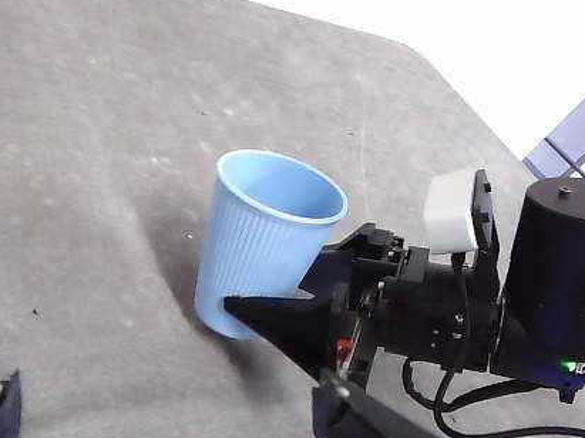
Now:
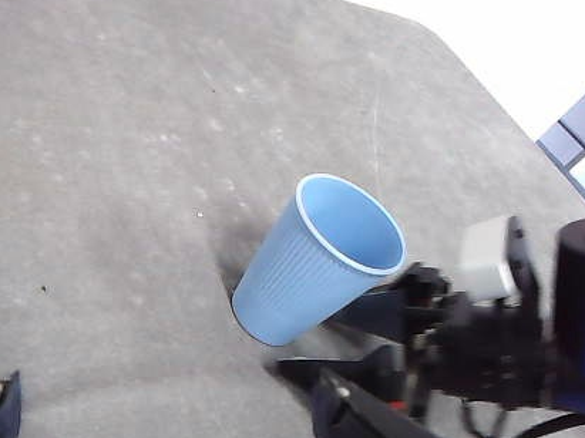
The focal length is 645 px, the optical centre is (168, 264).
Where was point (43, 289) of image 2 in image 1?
[34, 312]
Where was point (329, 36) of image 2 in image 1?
[316, 58]
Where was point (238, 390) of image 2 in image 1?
[229, 411]
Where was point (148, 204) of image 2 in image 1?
[139, 226]
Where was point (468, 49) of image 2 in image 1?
[454, 69]
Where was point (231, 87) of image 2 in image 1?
[220, 109]
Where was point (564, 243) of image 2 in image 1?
moved
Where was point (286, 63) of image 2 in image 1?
[275, 85]
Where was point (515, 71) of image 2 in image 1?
[501, 91]
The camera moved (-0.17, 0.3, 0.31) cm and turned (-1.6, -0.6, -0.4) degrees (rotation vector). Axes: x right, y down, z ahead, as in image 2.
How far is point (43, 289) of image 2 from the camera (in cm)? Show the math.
Match in image 1: (34, 312)
Lens distortion: small
Corrected for the turn = (34, 312) rotated by (1.6, 0.6, 0.4) degrees = (41, 293)
Parallax in y = 293 - 289 = 4 px, too small to triangulate
Depth ~ 41.2 cm
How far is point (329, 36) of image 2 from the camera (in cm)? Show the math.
Match in image 1: (316, 58)
Lens distortion: small
Corrected for the turn = (316, 58) rotated by (1.6, 0.6, 0.4) degrees = (326, 39)
Parallax in x = 326 - 329 = -3 px, too small to triangulate
Depth ~ 88.9 cm
